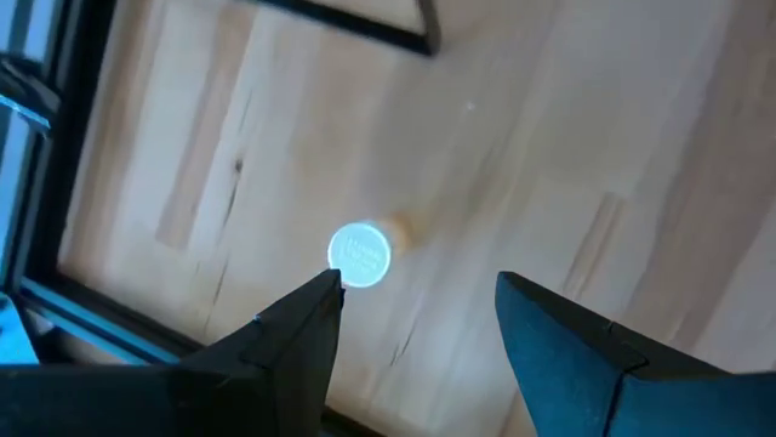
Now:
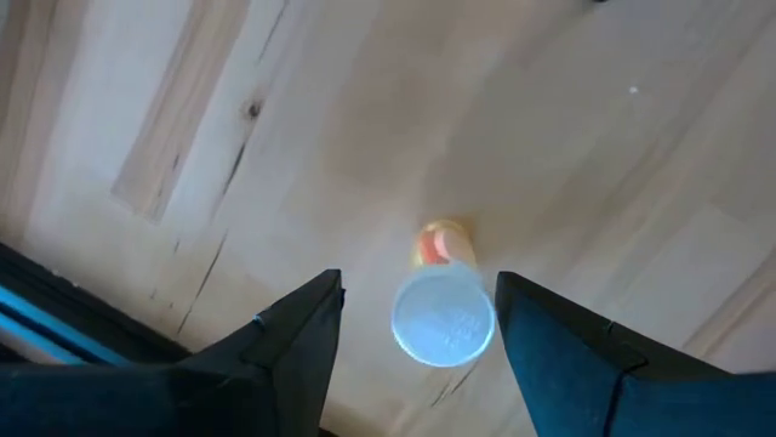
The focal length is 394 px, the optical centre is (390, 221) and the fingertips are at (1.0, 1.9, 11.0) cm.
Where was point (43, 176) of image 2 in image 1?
[113, 234]
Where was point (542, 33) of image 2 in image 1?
[405, 82]
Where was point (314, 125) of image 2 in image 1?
[278, 168]
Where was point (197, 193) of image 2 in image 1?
[208, 228]
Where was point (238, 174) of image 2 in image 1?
[233, 209]
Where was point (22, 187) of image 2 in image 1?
[100, 244]
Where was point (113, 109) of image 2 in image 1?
[154, 180]
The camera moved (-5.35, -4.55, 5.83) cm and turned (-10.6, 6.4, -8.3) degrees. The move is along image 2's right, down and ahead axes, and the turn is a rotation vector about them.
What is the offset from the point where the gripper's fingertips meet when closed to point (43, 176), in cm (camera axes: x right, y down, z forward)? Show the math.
Match in image 1: (113, 234)
Lens distortion: small
Without the rotation = (113, 234) rotated by (10.6, -6.4, 8.3) degrees = (41, 110)
Parallax in y = 110 - 176 = -66 px
Pixels from centre = 110 - 221 = -111 px
Depth = (focal length * move down - pixels from centre * move ahead) / parallax = (394 * (-4.55) - (-111) * 5.83) / (-66) = (-1792.7 - (-647.13)) / (-66) = -1145.57 / (-66) = 17.4 cm
Right of the camera ≈ -15.6 cm
Down from the camera ≈ -2.0 cm
Offset = (right, down, depth) - fingertips = (-15.6, -2.0, 17.4) - (1.0, 1.9, 11.0) = (-16.6, -3.9, 6.4) cm
Between the fingers? no
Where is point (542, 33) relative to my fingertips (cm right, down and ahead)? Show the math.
Match in image 1: (405, 82)
Lens distortion: small
Without the rotation = (405, 82) rotated by (10.6, -6.4, 8.3) degrees = (388, -6)
Parallax in x = 388 - 542 = -154 px
Pixels from centre = 388 - 390 = -2 px
Depth = (focal length * move right - pixels from centre * move ahead) / parallax = (394 * (-5.35) - (-2) * 5.83) / (-154) = (-2107.9 - (-11.66)) / (-154) = -2096.24 / (-154) = 13.6 cm
Right of the camera = (x - centre x) * depth / focal length = (542 - 390) * 13.6 / 394 = 5.2 cm
Down from the camera = (y - centre y) * depth / focal length = (33 - 221) * 13.6 / 394 = -6.5 cm
Offset = (right, down, depth) - fingertips = (5.2, -6.5, 13.6) - (1.0, 1.9, 11.0) = (4.2, -8.4, 2.6) cm
Between the fingers? no
